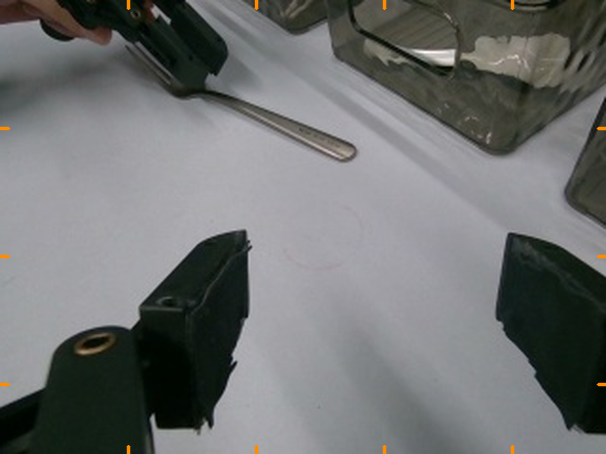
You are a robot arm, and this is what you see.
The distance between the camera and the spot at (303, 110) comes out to 26 cm.
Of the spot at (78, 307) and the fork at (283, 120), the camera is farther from the fork at (283, 120).
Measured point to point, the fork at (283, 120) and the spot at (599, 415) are 22 cm apart.
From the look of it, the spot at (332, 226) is 20 cm from the camera.
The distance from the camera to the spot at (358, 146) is 23 cm.
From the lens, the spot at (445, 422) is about 14 cm away.
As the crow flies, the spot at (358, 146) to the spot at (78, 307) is 16 cm.
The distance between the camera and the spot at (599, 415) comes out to 7 cm.
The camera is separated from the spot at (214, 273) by 8 cm.
